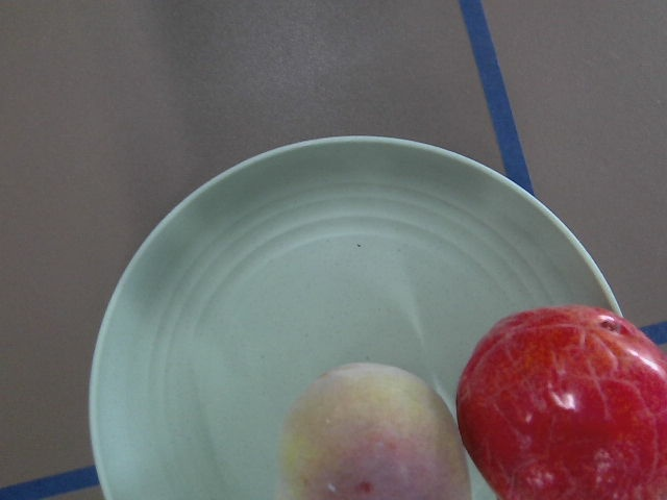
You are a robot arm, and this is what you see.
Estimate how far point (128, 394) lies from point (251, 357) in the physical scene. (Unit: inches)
2.2
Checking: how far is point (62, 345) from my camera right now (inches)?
9.3
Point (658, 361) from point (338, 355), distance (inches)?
4.9
